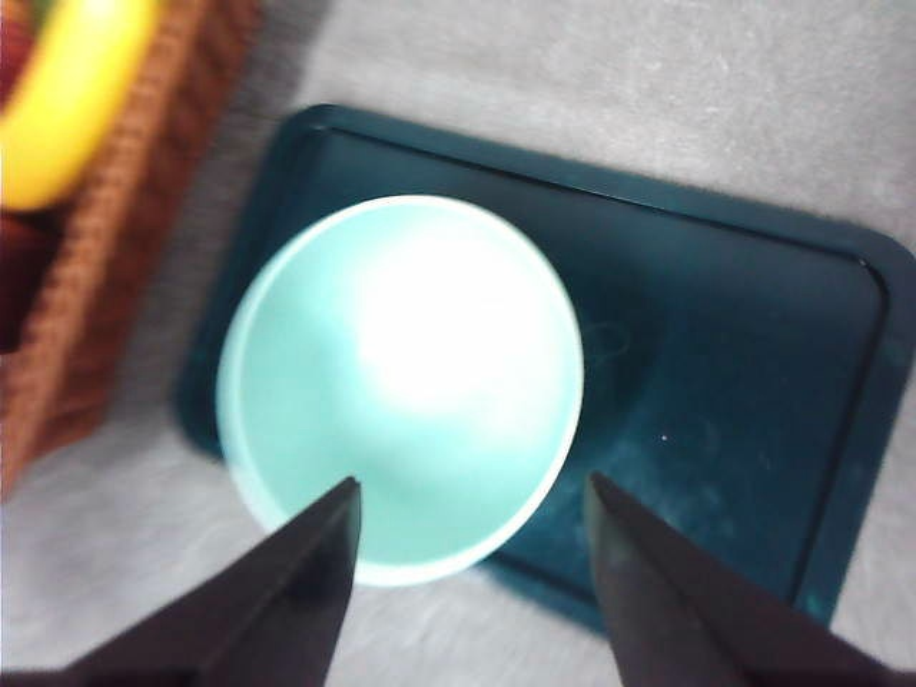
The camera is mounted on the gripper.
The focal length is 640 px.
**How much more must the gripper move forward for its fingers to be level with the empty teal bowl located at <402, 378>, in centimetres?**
13.0 cm

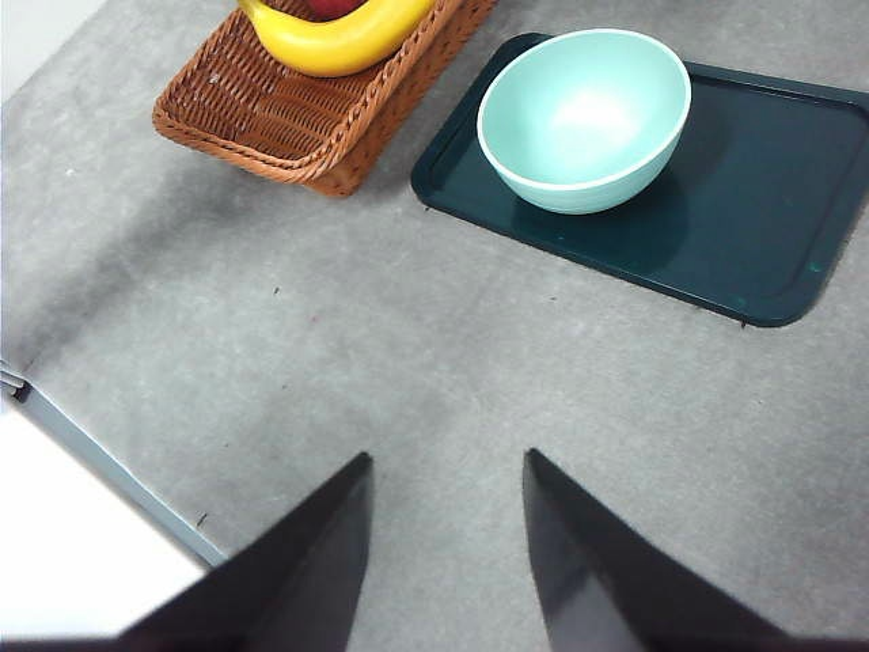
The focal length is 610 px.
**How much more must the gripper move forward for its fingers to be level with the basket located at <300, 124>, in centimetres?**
42.4 cm

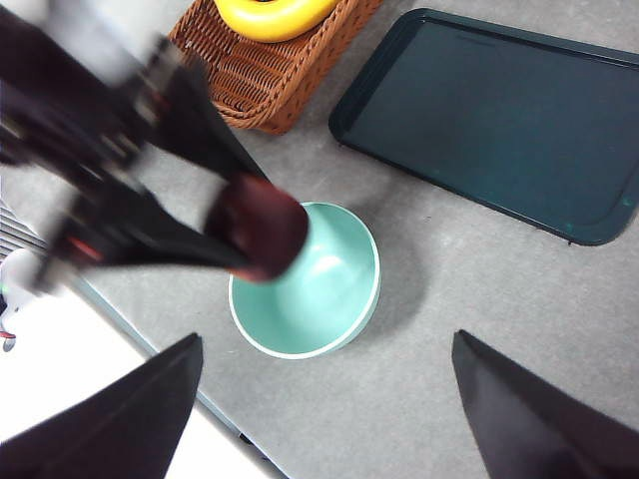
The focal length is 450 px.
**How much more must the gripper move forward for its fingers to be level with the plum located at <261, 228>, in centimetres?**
12.1 cm

